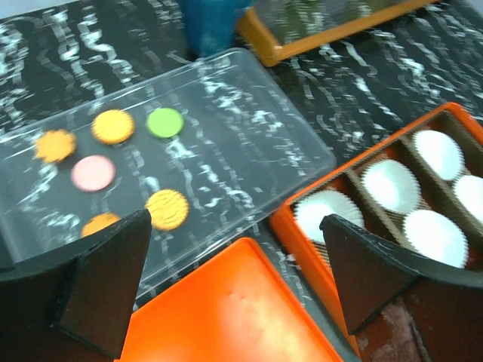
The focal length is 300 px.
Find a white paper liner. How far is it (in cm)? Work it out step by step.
Location: (393, 186)
Endpoints: (372, 165), (415, 208)
Span in the image = √((415 - 372)² + (208 - 165)²) = 61 px
Real span ≈ 7.7 cm
Distance from the camera = focal length · real span / span in the image = 300 · 7.7 / 61 = 37.9 cm
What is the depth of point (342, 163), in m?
0.422
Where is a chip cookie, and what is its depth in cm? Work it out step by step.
Location: (168, 207)
Endpoints: (161, 190), (175, 227)
Span in the image = √((175 - 161)² + (227 - 190)²) = 40 px
Real span ≈ 4.8 cm
Distance from the camera = focal length · real span / span in the image = 300 · 4.8 / 40 = 36.0 cm
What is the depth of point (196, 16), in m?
0.377
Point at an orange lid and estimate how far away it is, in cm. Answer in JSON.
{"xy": [234, 312], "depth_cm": 32.3}
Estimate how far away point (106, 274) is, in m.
0.100
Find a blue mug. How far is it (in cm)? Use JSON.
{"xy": [210, 20], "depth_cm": 38.0}
